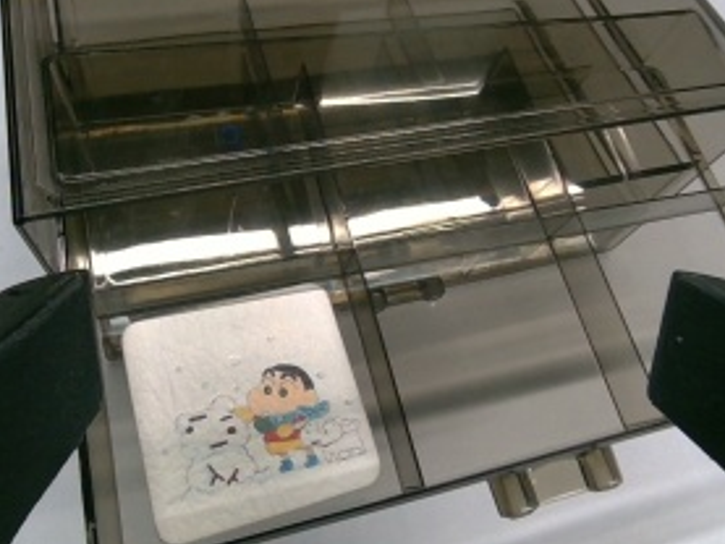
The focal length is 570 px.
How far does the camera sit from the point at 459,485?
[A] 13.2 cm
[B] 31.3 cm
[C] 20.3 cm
[A]
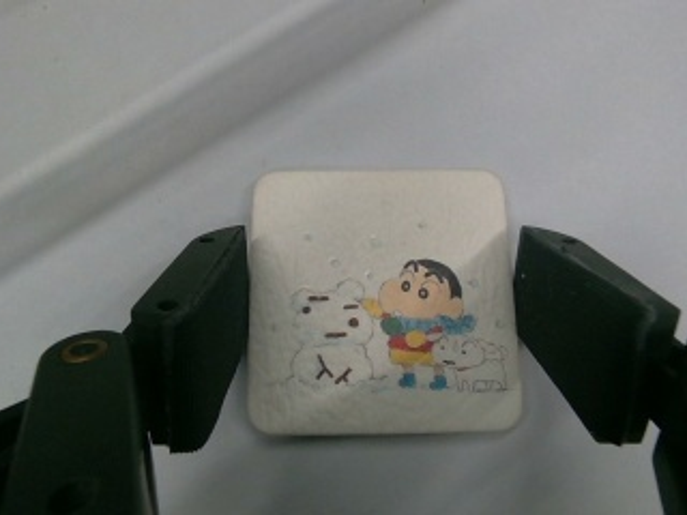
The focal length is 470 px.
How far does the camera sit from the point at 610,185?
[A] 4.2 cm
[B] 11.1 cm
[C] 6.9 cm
[B]
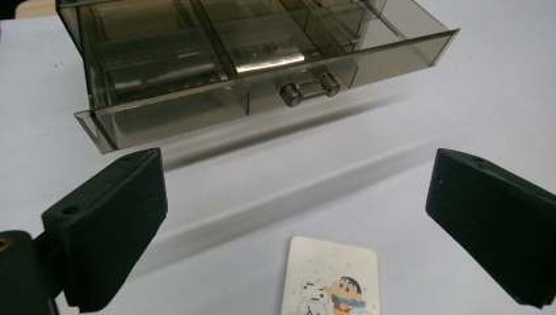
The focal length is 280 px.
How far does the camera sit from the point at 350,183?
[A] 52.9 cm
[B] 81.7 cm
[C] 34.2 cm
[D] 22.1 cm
[D]
